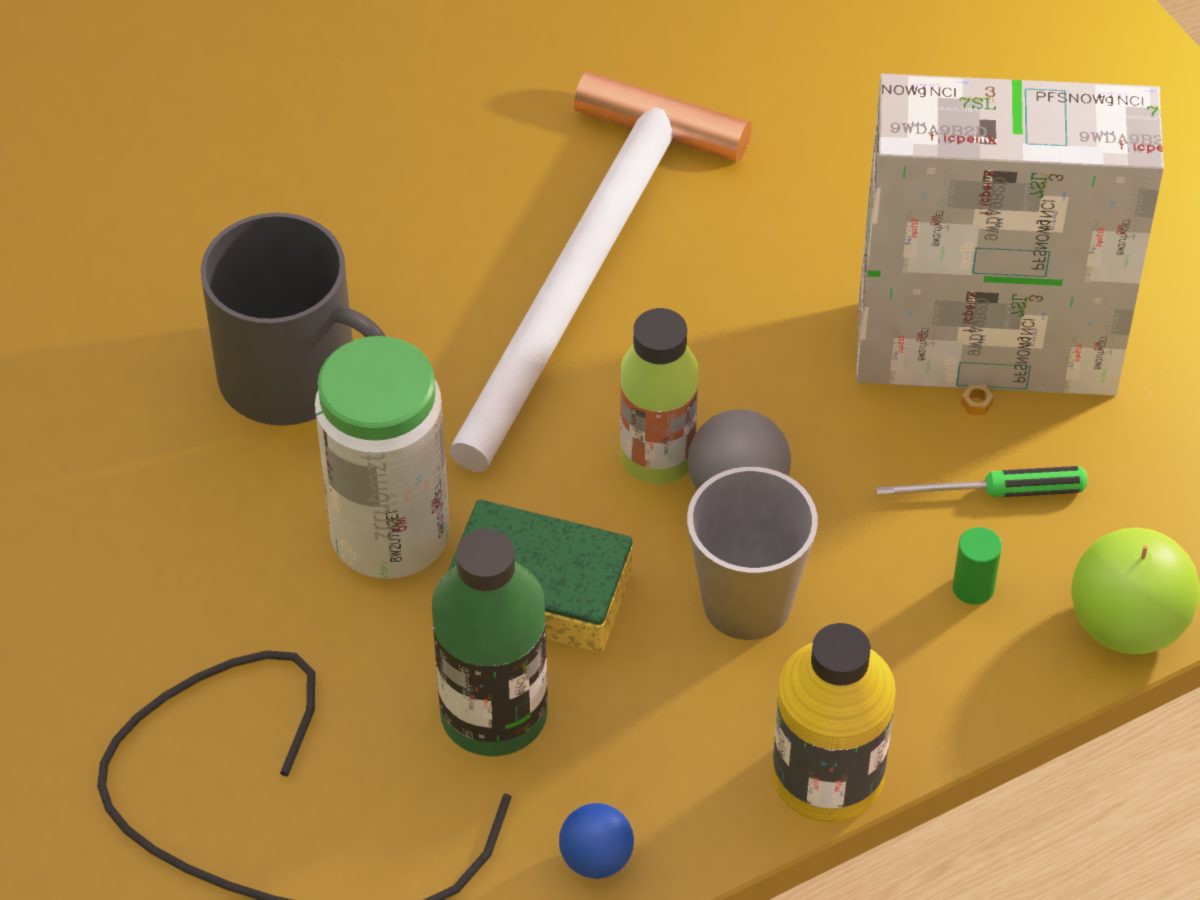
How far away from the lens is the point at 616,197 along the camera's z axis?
6.406 feet

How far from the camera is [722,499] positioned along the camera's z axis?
1.767 m

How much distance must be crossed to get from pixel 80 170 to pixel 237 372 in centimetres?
23.0

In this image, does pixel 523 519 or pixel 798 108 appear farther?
pixel 798 108

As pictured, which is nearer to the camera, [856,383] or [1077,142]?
[1077,142]

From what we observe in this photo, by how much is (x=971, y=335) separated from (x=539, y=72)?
14.41 inches

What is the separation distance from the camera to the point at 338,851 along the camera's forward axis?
5.599ft

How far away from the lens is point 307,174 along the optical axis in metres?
1.998

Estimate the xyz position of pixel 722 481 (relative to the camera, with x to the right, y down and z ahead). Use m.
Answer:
(0.067, 0.017, 1.757)

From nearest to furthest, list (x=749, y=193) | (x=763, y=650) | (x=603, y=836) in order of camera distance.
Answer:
1. (x=603, y=836)
2. (x=763, y=650)
3. (x=749, y=193)

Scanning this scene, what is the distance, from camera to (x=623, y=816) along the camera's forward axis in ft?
5.522

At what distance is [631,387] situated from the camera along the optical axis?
5.879 ft

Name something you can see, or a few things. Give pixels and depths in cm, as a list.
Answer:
- hammer (591, 242): 193.1 cm
- bottle (658, 398): 178.8 cm

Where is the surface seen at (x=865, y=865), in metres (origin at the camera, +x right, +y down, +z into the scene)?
(0.225, 0.353, 2.711)

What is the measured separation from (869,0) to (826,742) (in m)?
0.625

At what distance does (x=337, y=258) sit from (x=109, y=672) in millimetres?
272

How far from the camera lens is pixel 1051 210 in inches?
69.41

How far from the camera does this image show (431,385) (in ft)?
5.622
